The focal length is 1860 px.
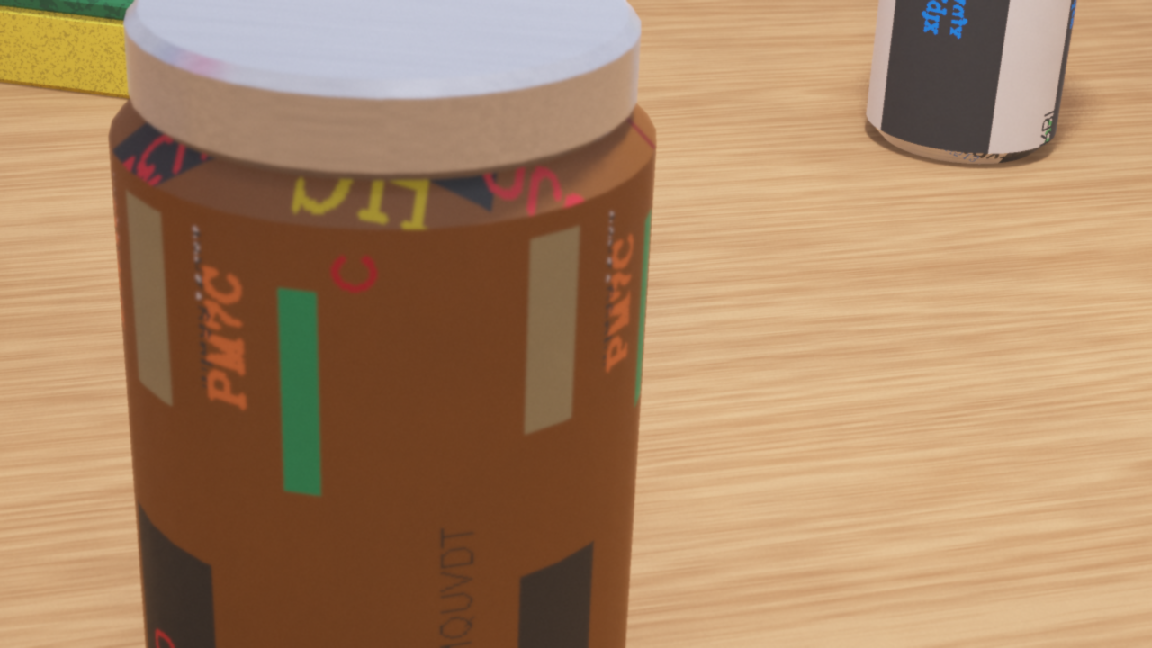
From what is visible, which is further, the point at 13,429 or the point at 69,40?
the point at 69,40

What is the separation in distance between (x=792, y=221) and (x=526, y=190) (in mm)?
327

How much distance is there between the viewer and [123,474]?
430 millimetres

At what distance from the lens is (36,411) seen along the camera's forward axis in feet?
1.494

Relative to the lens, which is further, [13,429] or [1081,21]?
[1081,21]

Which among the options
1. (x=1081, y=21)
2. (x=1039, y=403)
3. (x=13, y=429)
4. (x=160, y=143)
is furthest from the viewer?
(x=1081, y=21)

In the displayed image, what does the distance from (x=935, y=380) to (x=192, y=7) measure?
264 mm

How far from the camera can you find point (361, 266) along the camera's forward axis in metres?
0.262

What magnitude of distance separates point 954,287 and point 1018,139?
109 mm

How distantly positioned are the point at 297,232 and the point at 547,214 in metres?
0.036

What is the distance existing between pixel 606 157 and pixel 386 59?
0.037 m

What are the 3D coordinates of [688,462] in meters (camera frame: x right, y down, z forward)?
(0.027, 0.033, 0.446)

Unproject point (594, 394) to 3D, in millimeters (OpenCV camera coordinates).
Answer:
(3, 11, 290)

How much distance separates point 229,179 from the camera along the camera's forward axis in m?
0.265

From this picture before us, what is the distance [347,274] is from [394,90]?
2.7 centimetres

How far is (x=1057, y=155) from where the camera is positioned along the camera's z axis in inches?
25.61

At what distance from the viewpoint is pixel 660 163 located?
628 millimetres

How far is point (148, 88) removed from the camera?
0.272 meters

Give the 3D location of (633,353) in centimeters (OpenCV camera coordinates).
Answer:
(0.9, 0.5, 30.0)

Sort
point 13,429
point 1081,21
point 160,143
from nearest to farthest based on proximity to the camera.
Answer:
point 160,143
point 13,429
point 1081,21

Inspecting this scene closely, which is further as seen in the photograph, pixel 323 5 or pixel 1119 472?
pixel 1119 472

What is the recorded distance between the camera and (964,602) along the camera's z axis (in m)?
0.396

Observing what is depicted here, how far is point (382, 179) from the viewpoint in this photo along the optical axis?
0.262m
